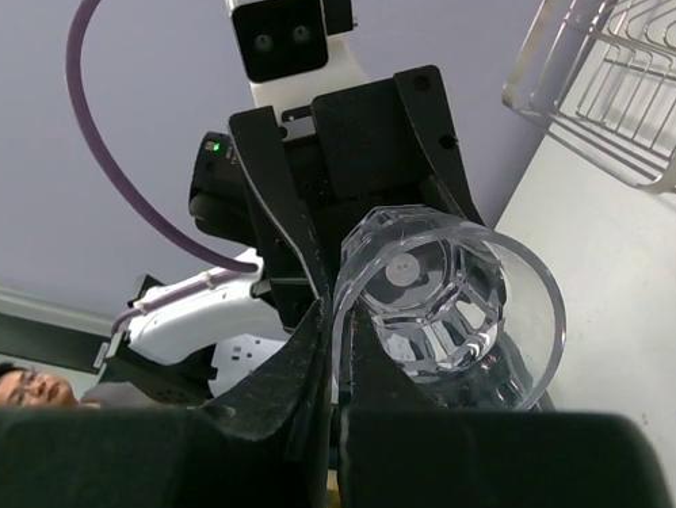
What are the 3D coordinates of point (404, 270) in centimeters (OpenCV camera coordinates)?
(2.2, 0.5, 17.7)

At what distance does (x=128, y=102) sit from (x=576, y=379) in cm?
62.7

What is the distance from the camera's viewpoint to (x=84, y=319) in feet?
2.78

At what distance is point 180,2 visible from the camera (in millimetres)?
636

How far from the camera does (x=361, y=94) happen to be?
24.7cm

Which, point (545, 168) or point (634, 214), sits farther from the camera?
point (545, 168)

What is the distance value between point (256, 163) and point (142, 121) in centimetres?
54.5

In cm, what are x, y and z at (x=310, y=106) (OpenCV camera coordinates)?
(-1.2, -6.9, 24.7)

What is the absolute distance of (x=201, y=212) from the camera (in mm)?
322

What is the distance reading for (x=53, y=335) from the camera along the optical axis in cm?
95.2

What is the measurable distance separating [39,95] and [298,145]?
58.8 centimetres

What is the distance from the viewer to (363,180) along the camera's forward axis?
24.7cm

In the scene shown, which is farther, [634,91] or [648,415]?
[634,91]

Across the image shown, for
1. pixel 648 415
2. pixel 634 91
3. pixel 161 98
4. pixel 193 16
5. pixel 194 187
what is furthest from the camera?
pixel 161 98

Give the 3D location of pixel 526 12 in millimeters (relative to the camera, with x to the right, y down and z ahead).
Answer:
(239, -306, 655)

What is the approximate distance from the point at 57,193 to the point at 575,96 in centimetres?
70.9

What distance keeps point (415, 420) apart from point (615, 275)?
53.2cm

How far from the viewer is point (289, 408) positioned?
0.08 meters

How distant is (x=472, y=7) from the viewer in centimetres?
65.2

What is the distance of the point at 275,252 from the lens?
24.2cm

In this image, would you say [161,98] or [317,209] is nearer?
[317,209]

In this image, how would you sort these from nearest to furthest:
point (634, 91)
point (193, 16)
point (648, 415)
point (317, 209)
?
point (317, 209), point (648, 415), point (634, 91), point (193, 16)
